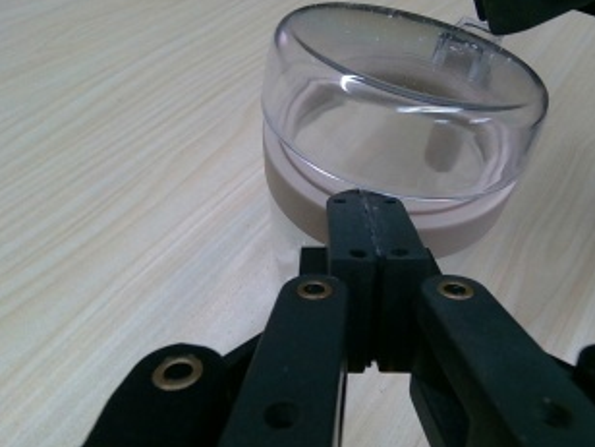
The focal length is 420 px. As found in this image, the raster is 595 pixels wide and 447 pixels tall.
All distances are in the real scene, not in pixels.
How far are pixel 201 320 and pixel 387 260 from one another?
0.13 m

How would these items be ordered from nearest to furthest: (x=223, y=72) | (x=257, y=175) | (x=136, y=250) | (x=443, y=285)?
1. (x=443, y=285)
2. (x=136, y=250)
3. (x=257, y=175)
4. (x=223, y=72)

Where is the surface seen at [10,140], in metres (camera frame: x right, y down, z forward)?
(-0.171, -0.050, 0.263)

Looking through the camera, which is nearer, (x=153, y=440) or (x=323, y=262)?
(x=153, y=440)

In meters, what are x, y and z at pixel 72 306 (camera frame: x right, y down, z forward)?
(-0.100, 0.037, 0.195)

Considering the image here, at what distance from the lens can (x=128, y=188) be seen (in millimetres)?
238

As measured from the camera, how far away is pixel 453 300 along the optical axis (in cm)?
6.9

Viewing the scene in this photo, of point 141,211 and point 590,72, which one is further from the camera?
point 590,72

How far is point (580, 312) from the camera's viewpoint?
18.8 centimetres

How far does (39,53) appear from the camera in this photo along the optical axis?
321 mm

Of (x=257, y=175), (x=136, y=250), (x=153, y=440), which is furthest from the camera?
(x=257, y=175)

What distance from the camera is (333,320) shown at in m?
0.07

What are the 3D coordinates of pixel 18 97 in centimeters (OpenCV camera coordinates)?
(-18.3, -8.3, 28.9)

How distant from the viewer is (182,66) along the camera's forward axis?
1.022ft

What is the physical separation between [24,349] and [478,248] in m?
0.21

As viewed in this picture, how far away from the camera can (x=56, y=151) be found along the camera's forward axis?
0.841 feet

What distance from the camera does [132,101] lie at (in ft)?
0.94

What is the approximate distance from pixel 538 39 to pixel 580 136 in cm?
12.7

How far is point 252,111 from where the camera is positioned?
0.28 metres

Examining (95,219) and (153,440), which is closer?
(153,440)

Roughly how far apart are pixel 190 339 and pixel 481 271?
142mm

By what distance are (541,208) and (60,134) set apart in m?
0.29

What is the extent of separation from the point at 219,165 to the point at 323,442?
0.709 ft
